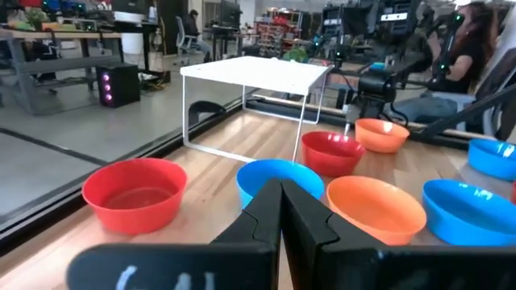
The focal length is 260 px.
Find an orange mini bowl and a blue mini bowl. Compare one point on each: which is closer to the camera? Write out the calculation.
Orange mini bowl: at (382, 136), depth ≈ 55.8 cm
Blue mini bowl: at (492, 156), depth ≈ 50.6 cm
Comparison: 50.6 < 55.8
Closer to the camera: blue mini bowl
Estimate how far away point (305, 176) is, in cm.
38.2
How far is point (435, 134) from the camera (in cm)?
66.0
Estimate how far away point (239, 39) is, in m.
3.751
